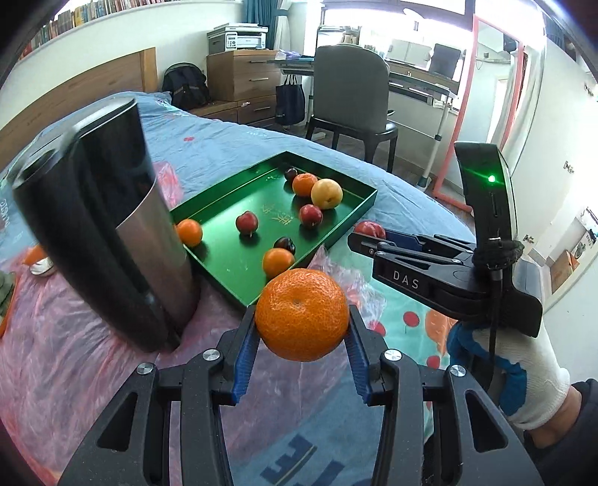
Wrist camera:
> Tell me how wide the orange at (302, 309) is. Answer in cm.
The orange at (302, 309) measures 4.3 cm across.
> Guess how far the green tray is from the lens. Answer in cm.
The camera is separated from the green tray by 30.2 cm.
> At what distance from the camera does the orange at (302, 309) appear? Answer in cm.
The camera sees the orange at (302, 309) at a depth of 9.2 cm.
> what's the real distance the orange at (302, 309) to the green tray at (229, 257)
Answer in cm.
Measured point to point, the orange at (302, 309) and the green tray at (229, 257) are 23.2 cm apart.
